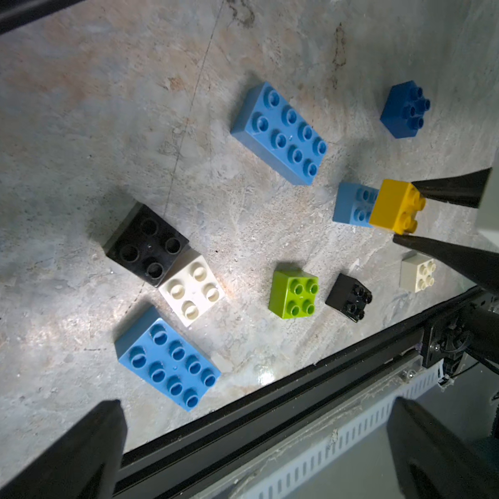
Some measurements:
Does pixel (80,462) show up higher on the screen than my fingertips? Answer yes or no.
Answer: no
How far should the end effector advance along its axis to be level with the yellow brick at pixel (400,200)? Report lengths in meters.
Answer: roughly 0.140 m
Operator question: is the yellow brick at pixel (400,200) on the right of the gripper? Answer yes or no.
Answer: yes
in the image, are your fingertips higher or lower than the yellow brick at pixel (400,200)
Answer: lower
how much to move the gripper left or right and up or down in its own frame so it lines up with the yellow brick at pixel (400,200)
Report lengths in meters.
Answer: right by 0.108 m, up by 0.028 m
